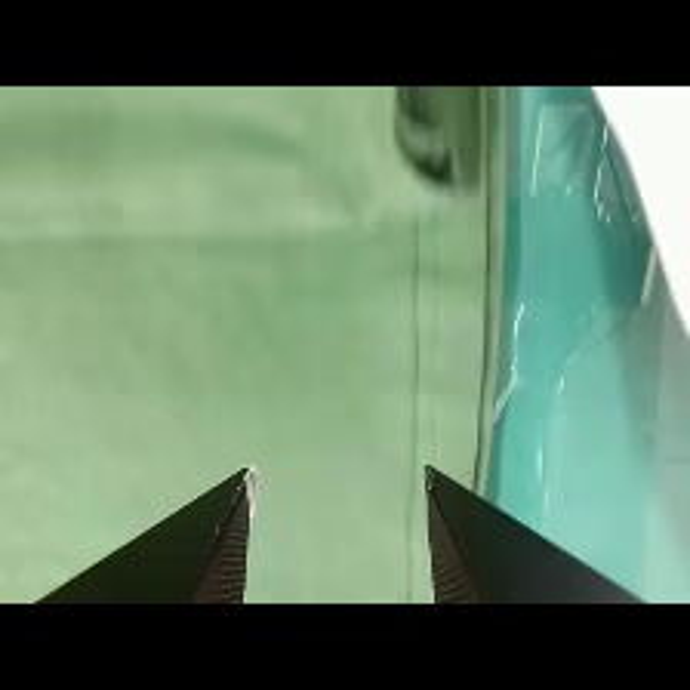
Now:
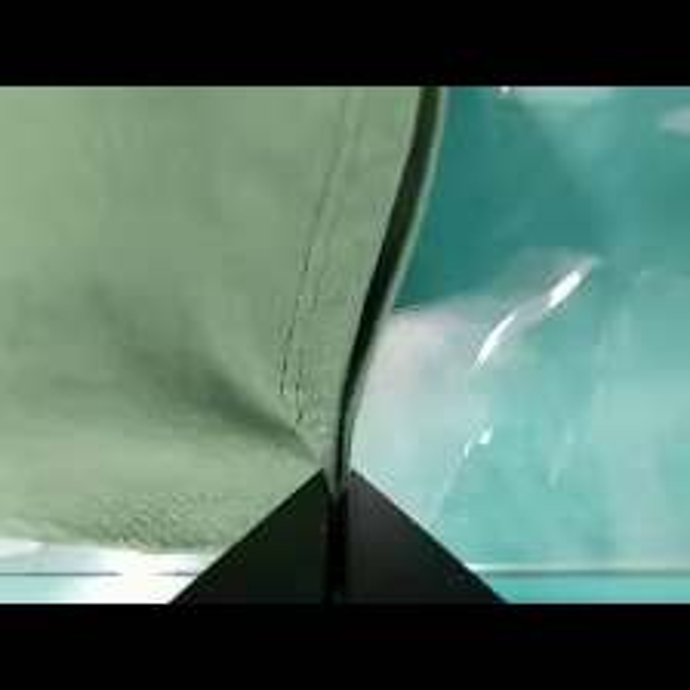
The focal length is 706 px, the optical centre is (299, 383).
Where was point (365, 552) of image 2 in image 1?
on the gripper
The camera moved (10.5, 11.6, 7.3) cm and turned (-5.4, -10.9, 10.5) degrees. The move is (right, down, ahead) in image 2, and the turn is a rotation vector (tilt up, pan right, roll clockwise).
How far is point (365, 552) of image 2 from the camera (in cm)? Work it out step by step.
Match in image 1: it moves with the camera, so can't triangulate
Estimated depth ≈ 12.0 cm
